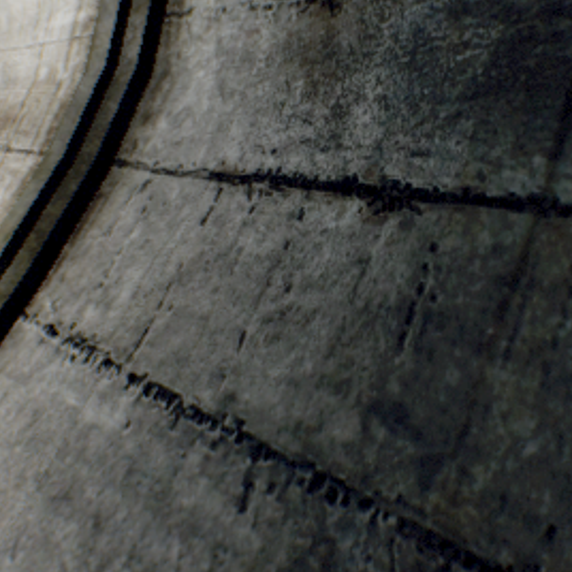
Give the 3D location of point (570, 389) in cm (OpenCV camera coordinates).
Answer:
(26, 9, 60)

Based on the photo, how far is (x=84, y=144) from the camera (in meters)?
1.50

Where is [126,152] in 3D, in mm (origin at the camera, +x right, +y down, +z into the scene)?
(-314, -281, 1431)

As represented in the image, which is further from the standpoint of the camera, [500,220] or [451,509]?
[500,220]

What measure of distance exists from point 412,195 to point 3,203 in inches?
49.9

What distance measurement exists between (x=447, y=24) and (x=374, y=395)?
0.49m

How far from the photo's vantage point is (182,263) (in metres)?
1.12

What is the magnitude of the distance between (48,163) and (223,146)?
1.71 feet

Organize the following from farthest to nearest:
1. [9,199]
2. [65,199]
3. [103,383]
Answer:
[9,199] → [65,199] → [103,383]

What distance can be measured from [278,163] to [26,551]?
61cm

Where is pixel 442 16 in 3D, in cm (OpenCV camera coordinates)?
(21, -37, 86)

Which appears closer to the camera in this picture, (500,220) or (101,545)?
(500,220)

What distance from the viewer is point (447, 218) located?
2.55 feet

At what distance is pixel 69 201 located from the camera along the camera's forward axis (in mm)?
1428

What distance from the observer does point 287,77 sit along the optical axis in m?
1.10

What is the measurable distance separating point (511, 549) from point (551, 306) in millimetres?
213

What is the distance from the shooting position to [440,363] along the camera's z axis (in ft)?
2.33

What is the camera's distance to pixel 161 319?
110 centimetres

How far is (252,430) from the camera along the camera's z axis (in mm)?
860

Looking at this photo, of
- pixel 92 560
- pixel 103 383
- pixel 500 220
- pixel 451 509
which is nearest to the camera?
pixel 451 509

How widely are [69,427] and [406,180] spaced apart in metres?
0.63

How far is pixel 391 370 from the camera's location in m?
0.75

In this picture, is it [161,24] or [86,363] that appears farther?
[161,24]
